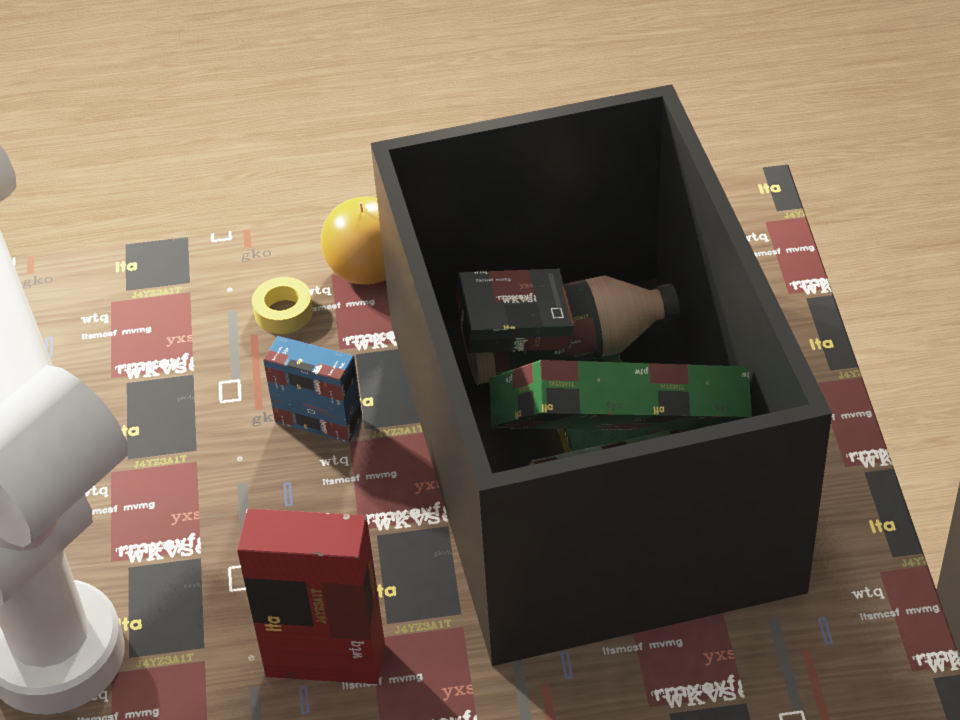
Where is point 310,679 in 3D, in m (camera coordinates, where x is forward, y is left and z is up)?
(1.539, 0.132, -0.249)

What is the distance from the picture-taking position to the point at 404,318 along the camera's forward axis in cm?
165.5

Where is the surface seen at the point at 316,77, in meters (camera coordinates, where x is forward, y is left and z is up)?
(3.401, 0.282, 0.486)

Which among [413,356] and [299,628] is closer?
[299,628]

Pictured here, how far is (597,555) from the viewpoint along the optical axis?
4.817ft

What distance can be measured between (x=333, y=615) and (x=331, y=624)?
0.01 meters

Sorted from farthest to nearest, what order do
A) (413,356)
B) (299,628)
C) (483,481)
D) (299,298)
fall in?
(299,298)
(413,356)
(299,628)
(483,481)

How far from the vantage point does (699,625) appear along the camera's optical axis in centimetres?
155.8

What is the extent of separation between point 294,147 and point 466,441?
1940 millimetres

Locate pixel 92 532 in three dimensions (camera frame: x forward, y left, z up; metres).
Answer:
(1.648, 0.323, -0.144)

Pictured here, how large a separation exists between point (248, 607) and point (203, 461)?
162 millimetres

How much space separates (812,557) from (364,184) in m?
1.79

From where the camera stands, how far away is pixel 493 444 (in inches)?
66.49

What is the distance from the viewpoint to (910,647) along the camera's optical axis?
153.6 cm

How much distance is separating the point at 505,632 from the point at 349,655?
0.12m

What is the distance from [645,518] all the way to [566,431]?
0.687 feet

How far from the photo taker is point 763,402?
1540mm

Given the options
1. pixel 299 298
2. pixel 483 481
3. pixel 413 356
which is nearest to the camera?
pixel 483 481

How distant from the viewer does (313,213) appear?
317.2cm

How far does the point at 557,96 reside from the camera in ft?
10.95

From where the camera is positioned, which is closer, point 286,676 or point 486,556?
point 486,556

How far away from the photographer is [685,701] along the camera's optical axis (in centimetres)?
151.2

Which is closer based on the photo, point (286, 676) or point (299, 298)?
point (286, 676)
